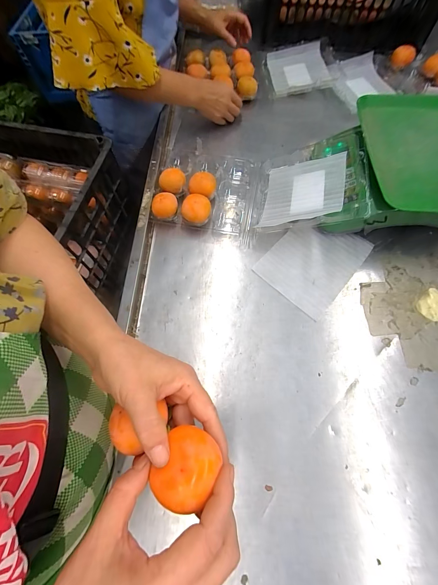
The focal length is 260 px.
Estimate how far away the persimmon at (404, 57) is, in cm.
80.7
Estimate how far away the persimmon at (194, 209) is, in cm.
53.1
